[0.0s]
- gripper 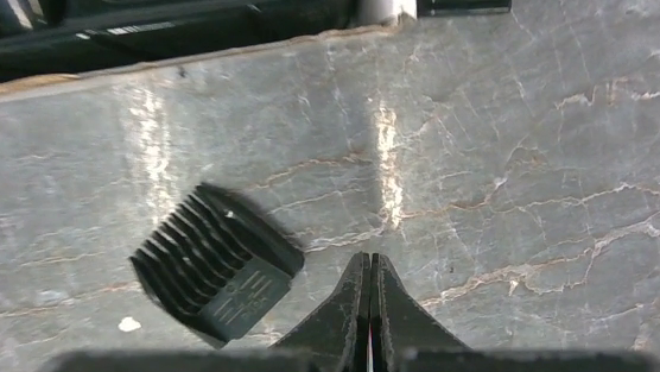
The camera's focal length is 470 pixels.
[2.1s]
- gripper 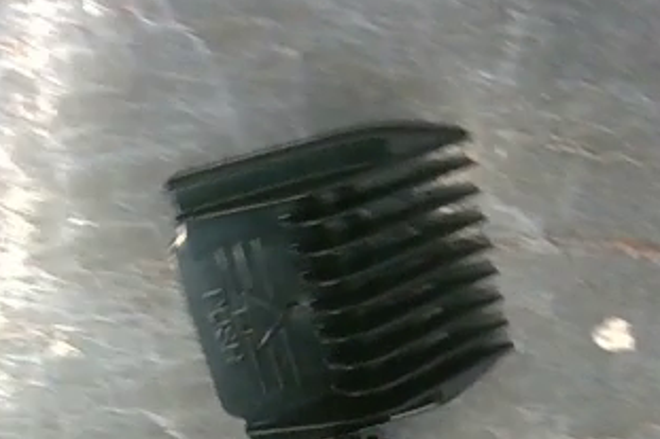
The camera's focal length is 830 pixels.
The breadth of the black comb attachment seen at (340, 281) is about 5.1 centimetres.
